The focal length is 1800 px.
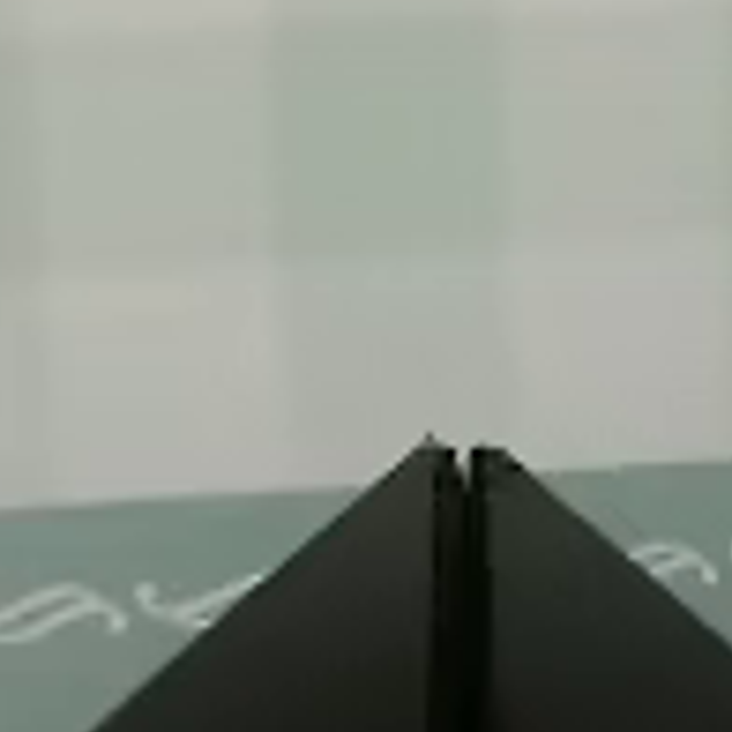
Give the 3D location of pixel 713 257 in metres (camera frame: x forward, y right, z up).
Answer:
(0.306, 0.060, 0.019)

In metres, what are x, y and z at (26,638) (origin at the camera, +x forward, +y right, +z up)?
(0.323, -0.059, -0.047)

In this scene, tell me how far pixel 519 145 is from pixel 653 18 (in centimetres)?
3.1

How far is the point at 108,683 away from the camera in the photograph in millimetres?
324

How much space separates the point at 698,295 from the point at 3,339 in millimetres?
119

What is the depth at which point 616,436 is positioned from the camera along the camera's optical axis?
1.030ft

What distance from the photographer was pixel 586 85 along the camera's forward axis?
0.30 m

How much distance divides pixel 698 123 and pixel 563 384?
5.1 cm

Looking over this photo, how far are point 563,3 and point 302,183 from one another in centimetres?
5.3

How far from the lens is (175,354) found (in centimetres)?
31.0

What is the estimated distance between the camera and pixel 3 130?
0.30 m

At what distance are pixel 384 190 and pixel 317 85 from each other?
2.1 cm

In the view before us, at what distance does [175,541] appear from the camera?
1.045 feet

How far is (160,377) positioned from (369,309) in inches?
1.48

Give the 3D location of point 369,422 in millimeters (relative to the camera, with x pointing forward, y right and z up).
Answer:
(313, 1, -10)

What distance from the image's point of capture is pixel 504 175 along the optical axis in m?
0.30

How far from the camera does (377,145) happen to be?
0.989ft

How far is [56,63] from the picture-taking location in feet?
0.98
